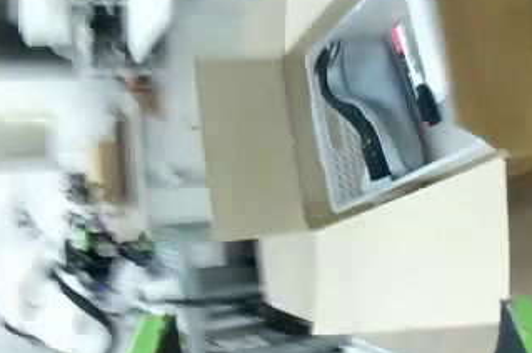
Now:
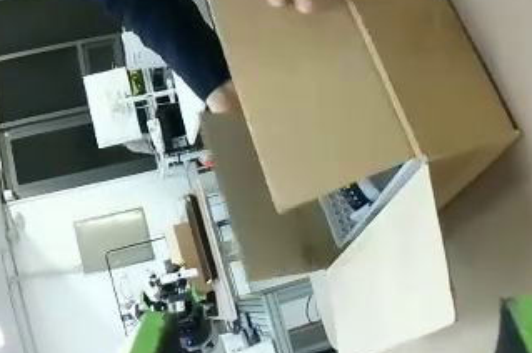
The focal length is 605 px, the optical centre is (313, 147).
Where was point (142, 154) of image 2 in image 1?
[64, 59]
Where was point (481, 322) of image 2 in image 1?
hidden
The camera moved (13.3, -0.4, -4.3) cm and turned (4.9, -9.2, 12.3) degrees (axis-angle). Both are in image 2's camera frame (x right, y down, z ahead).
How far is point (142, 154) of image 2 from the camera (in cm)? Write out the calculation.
In image 1: (64, 59)
Lens distortion: too large to triangulate
Estimated depth ≈ 489.3 cm
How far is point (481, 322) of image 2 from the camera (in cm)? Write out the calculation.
In image 1: hidden, so can't triangulate
Estimated depth ≈ 62.5 cm
